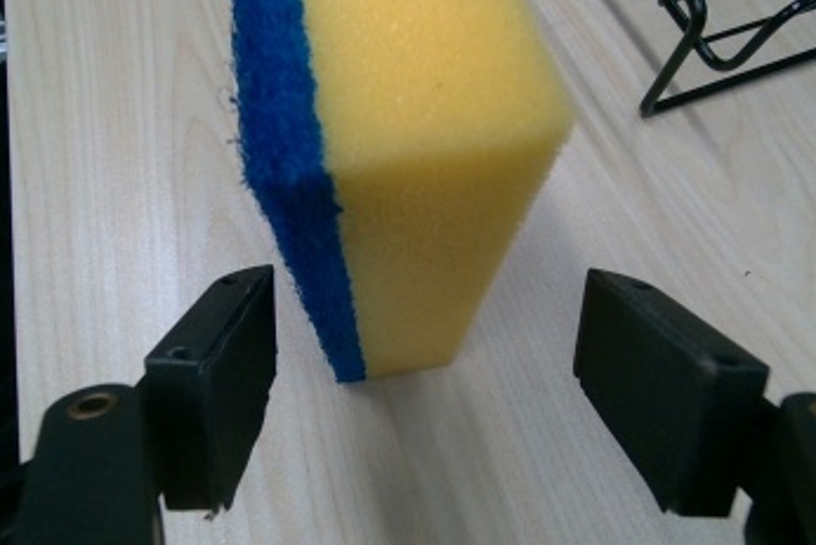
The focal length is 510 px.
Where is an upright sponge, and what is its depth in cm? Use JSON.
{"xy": [409, 156], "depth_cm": 5.2}
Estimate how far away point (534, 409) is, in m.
0.146
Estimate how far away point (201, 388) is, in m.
0.067
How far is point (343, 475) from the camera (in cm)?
14.2
